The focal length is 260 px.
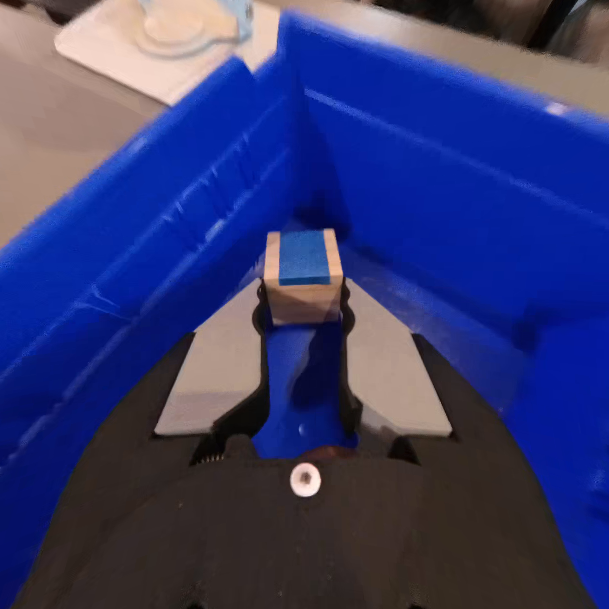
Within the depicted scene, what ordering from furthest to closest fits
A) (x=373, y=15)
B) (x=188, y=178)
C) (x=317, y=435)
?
(x=373, y=15) > (x=317, y=435) > (x=188, y=178)

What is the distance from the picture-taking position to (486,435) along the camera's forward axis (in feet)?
0.20

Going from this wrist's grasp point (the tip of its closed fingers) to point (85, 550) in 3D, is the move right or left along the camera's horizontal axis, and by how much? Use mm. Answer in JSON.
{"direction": "left", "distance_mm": 37}

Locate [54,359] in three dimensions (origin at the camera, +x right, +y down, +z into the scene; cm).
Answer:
(-9.8, 2.1, 10.0)

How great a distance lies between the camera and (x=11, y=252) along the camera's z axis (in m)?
0.07

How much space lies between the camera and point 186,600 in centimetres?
3.7

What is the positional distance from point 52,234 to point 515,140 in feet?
0.55

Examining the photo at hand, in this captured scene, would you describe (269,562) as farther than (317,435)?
No

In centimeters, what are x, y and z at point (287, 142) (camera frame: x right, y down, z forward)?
(-1.0, -9.3, 14.7)

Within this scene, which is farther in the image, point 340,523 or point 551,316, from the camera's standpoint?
point 551,316

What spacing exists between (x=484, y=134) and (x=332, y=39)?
74 mm

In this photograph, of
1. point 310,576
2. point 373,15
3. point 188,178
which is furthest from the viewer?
point 373,15

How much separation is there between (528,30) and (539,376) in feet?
7.59

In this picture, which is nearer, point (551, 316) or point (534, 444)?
point (534, 444)

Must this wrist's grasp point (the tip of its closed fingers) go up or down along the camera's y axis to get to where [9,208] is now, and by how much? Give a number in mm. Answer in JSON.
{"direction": "up", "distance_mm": 63}

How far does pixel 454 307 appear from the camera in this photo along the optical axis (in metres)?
0.17

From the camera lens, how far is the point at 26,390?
9.7 centimetres

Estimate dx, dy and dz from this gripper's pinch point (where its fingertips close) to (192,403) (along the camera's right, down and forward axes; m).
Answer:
(-0.029, 0.041, -0.084)

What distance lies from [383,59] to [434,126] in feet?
0.11

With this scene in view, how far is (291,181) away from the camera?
0.555 ft

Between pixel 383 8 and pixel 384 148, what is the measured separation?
2170 millimetres

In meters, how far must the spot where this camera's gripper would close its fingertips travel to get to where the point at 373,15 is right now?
0.33

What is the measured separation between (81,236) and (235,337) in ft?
0.20

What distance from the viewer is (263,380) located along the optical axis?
0.07 m

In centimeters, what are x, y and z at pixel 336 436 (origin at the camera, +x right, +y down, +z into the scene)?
(1.8, 7.7, 14.9)

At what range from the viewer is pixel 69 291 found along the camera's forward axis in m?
0.09

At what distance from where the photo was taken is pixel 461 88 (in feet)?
0.31
